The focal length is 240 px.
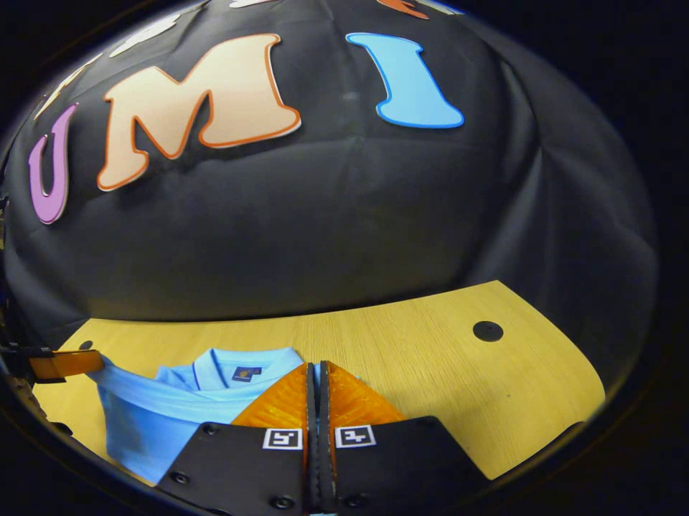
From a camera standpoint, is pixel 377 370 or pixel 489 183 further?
pixel 489 183

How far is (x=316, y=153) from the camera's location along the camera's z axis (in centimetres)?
29.1

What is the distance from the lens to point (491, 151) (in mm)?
352

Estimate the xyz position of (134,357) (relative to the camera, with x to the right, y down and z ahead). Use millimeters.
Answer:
(-370, 206, 238)

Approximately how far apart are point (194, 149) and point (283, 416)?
360 mm

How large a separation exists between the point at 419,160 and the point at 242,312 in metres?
0.424

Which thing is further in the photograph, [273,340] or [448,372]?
[273,340]

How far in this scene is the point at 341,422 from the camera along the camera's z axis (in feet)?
0.233

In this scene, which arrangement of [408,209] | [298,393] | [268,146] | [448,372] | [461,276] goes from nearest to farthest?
1. [298,393]
2. [448,372]
3. [268,146]
4. [408,209]
5. [461,276]

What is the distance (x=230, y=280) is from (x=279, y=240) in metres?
0.114

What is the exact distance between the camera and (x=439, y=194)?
35.9cm

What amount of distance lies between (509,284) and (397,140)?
0.513m

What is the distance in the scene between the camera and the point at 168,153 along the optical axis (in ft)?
0.749

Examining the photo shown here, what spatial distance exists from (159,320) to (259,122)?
1.533 ft

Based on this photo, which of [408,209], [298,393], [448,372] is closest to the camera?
[298,393]

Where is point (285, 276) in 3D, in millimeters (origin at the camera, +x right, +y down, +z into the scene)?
(-94, 33, 356)

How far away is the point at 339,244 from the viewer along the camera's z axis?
1.159ft

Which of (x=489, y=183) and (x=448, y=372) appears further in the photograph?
(x=489, y=183)

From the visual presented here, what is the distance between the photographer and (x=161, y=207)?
0.261m

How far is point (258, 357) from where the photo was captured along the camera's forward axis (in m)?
0.287

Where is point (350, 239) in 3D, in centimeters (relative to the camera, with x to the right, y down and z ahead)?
(1.0, -3.3, 35.4)

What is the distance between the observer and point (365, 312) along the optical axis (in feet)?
1.270

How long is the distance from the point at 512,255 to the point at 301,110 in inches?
23.21
